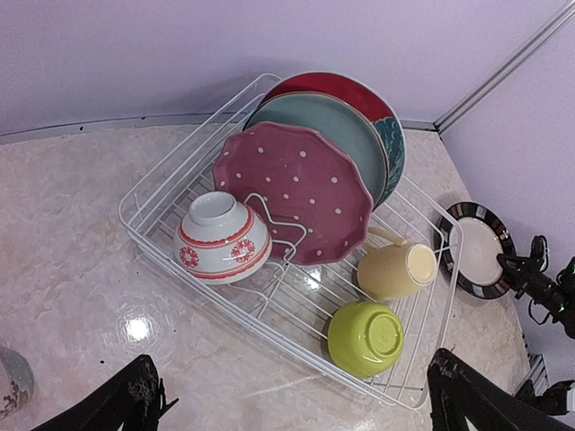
[request] During a left-to-right gripper sweep in the camera's view, is the patterned cream mug reached after or before the gripper's present spot?
[reply] after
[request] Is the patterned cream mug inside a full-height crop that spans from the image's left edge to the gripper?
[reply] no
